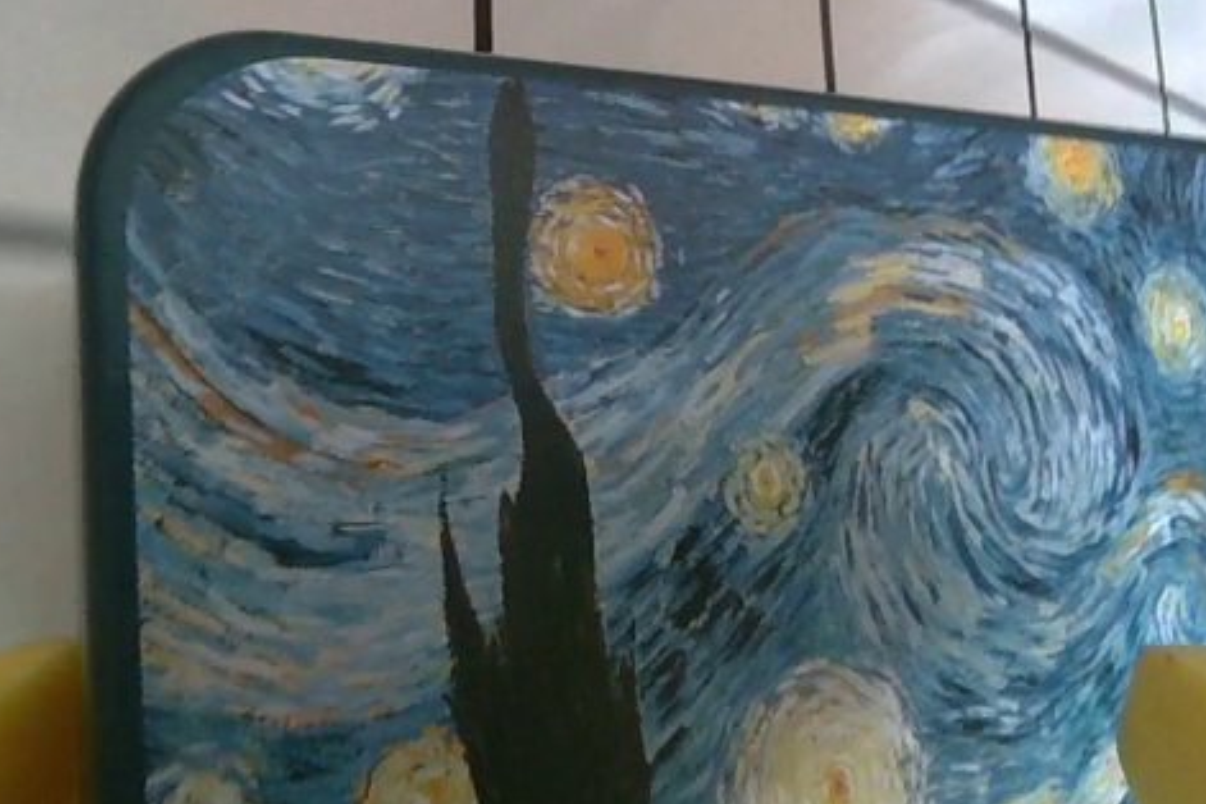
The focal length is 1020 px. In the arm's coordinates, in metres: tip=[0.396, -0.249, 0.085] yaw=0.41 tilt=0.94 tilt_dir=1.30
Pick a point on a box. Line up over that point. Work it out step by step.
Box: pixel (820, 472)
Spot straight below the gripper: (624, 692)
Gap right in the image ≈ 0.015 m
Gap up in the image ≈ 0.021 m
Image right, in the arm's axes = (cos(yaw), sin(yaw)) = (cos(0.41), sin(0.41)) = (0.917, 0.399)
Image up, in the arm's axes = (-sin(yaw), cos(yaw)) = (-0.399, 0.917)
Move = gap right · image right + gap up · image up = 0.015 · (0.917, 0.399) + 0.021 · (-0.399, 0.917) = (0.005, 0.025) m
Goal = tip + move = (0.396, -0.249) + (0.005, 0.025) = (0.401, -0.224) m
Distance to move = √(0.005² + 0.025²) = 0.025 m
Lined up to begin with (within 0.02 m)? 0.025 ≥ 0.02, so no
